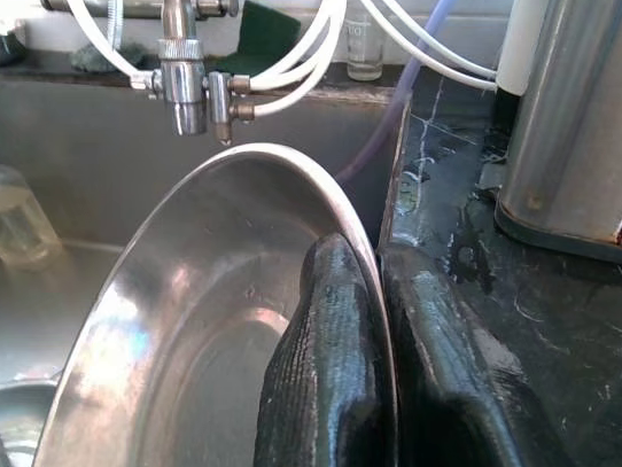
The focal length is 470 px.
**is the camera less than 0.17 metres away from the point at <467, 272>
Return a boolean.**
False

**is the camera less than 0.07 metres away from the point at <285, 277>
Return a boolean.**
False

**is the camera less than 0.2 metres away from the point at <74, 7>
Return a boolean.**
False

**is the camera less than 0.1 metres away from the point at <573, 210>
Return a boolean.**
False

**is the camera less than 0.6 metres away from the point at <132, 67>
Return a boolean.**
True

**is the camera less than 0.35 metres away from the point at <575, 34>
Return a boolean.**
True

